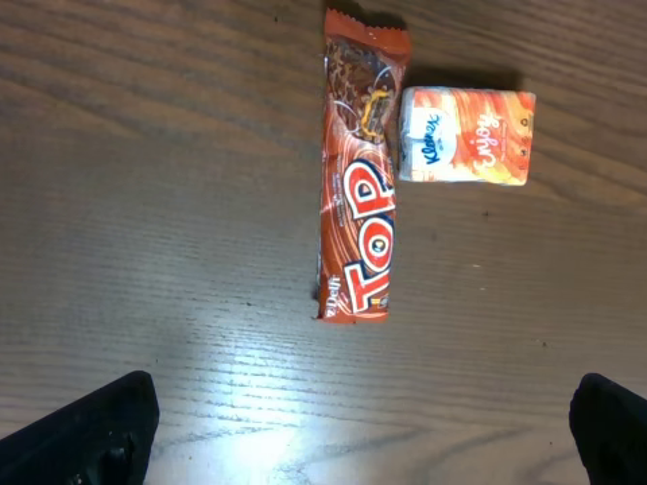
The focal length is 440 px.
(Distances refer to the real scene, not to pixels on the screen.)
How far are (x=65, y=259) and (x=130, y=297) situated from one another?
4.0cm

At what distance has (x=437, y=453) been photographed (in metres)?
0.323

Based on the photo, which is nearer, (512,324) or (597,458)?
(597,458)

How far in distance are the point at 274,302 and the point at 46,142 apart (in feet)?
0.498

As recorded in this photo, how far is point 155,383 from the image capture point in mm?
285

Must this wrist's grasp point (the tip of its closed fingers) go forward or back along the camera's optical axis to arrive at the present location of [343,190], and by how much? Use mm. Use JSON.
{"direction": "forward", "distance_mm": 153}

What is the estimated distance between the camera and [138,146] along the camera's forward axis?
0.819 feet

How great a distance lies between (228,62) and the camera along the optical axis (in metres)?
0.244

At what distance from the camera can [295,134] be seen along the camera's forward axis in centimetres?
25.6

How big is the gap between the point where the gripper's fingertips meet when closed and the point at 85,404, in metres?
0.052

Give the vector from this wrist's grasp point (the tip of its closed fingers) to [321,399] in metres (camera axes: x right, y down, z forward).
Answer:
(-0.008, 0.074, 0.206)

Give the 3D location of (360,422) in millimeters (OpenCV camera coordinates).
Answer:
(27, 128, 309)

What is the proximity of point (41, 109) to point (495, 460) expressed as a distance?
38.2 cm

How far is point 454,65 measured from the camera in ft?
0.840

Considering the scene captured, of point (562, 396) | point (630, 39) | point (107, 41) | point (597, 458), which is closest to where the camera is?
point (597, 458)

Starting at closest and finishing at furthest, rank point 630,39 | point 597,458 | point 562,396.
point 597,458 < point 630,39 < point 562,396

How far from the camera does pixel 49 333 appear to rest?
270 millimetres

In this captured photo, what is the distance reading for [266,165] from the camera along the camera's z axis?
0.259m

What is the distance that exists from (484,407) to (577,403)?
0.834 feet

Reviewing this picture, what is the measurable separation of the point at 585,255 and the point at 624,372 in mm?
112

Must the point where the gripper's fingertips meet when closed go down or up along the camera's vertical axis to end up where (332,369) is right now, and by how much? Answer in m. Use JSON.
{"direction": "down", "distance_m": 0.052}

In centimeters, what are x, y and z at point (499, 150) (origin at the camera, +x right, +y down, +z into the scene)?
(9.8, -5.2, 23.7)

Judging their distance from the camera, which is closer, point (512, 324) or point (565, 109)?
point (565, 109)

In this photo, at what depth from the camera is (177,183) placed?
257 mm

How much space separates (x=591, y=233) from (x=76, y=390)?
354mm

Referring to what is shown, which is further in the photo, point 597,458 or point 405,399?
point 405,399

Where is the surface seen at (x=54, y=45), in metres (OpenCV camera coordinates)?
(-0.136, -0.101, 0.234)
